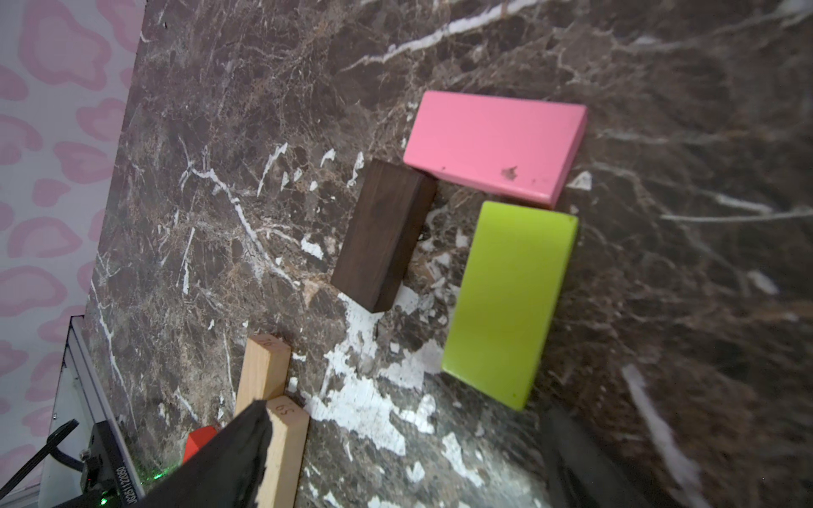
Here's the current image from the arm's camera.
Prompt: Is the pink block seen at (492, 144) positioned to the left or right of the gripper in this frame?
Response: Should be right.

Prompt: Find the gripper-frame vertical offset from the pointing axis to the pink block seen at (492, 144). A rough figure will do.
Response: It's 8 centimeters up.

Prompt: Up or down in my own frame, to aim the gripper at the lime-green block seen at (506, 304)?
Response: Shift up.

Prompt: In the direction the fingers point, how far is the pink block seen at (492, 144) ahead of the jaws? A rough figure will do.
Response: Around 4 centimeters to go.

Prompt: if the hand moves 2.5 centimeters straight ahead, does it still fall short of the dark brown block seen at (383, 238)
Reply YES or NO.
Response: YES

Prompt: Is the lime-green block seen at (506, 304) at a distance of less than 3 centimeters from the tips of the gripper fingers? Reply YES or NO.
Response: NO

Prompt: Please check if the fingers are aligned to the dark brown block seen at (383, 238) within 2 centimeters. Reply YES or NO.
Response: NO

